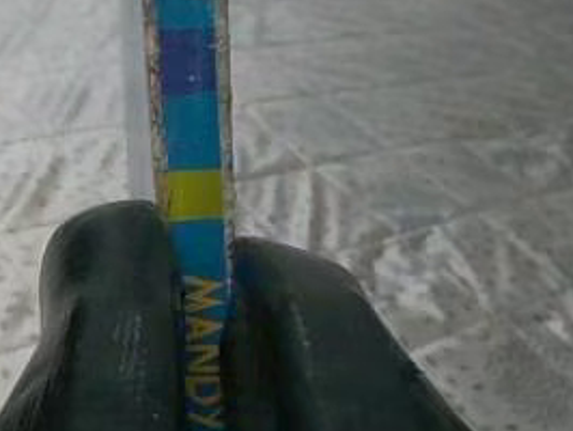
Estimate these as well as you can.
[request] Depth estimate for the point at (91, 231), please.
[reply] 8.5 cm.
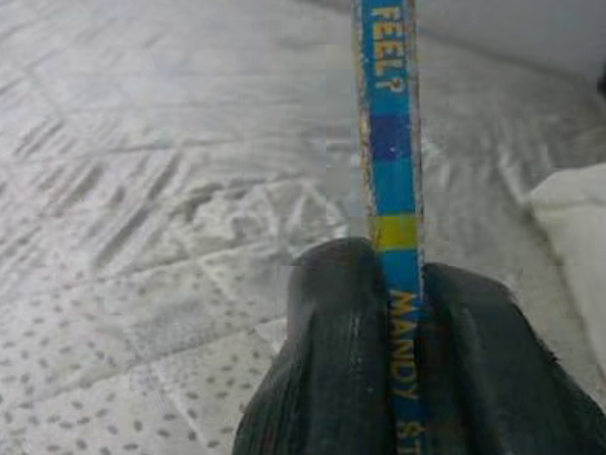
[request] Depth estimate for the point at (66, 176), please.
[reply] 64.4 cm.
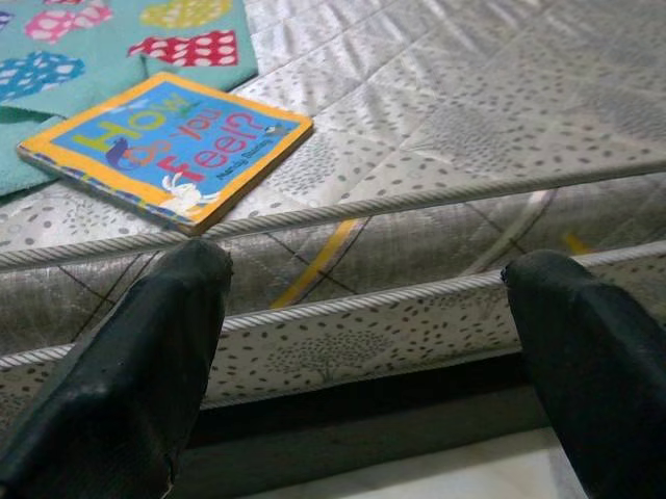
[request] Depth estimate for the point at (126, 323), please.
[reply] 6.3 cm.
